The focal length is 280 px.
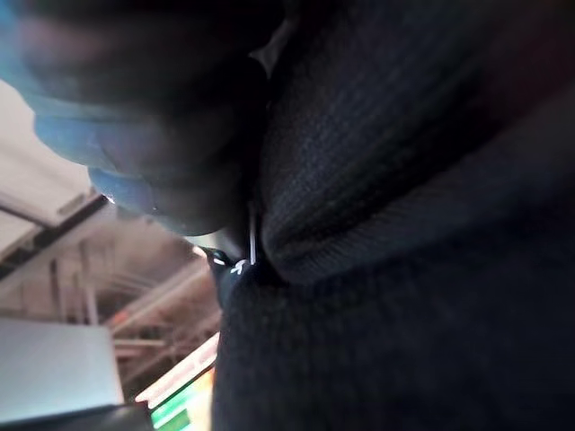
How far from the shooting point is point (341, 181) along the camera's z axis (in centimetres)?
6.1

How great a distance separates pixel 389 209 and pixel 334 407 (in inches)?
1.45

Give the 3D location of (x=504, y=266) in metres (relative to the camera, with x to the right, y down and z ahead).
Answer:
(0.034, 0.005, 0.042)

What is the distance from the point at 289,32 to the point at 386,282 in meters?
0.060

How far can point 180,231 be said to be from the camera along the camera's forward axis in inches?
3.14

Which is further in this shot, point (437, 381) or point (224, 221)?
point (224, 221)

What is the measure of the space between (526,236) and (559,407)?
23 millimetres

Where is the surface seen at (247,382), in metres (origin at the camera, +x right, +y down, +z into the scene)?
(-0.005, 0.028, 0.051)

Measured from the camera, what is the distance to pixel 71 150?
0.218 feet

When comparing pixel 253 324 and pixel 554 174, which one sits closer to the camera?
pixel 554 174

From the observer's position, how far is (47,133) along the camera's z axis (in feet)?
0.215

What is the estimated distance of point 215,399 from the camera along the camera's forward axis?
6.3cm

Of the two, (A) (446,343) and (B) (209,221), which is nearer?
(A) (446,343)

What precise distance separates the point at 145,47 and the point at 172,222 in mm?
39

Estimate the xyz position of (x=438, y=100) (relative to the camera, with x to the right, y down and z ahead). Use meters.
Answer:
(0.028, -0.022, 0.049)

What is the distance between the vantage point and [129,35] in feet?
0.159

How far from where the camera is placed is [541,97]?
4.2cm

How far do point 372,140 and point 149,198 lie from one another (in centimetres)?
5.4

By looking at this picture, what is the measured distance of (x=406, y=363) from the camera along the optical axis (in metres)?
0.044

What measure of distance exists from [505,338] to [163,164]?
7.0cm

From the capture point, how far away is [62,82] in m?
0.052
